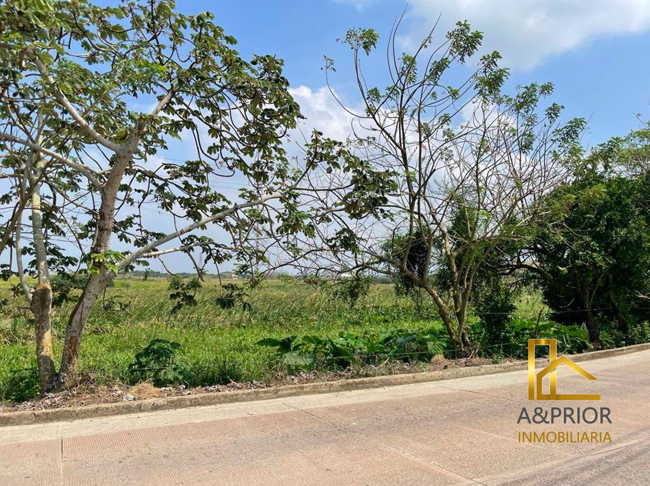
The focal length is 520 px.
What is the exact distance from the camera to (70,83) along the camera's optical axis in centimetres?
521

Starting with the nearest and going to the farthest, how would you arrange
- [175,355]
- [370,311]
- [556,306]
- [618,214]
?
[175,355] → [618,214] → [556,306] → [370,311]

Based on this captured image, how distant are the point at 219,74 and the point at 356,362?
483 centimetres

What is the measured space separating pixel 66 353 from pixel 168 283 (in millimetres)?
1895

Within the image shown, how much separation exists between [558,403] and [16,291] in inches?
289

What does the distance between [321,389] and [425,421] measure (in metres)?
1.85

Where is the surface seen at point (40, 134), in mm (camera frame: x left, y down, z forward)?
(3661, -1395, 6664)

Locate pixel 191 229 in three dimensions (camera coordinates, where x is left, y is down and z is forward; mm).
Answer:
(1754, -180, 6816)

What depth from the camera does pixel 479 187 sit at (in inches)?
375

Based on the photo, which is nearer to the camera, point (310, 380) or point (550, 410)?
point (550, 410)

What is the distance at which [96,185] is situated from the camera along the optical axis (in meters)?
6.34

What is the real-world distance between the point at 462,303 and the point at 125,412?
20.1 ft

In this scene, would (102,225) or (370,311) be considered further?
(370,311)

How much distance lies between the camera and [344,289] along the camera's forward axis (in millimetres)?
9328

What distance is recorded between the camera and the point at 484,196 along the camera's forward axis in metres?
9.65

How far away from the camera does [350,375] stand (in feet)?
26.0

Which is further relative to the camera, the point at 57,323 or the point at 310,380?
the point at 57,323

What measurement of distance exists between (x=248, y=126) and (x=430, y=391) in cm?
461

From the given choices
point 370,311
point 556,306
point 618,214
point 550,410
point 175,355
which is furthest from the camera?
point 370,311

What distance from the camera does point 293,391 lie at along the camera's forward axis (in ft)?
23.1

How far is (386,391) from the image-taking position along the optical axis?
24.3ft

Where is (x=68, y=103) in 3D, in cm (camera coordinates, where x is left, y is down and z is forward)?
(277, -150, 557)

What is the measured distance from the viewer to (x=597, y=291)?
12227mm
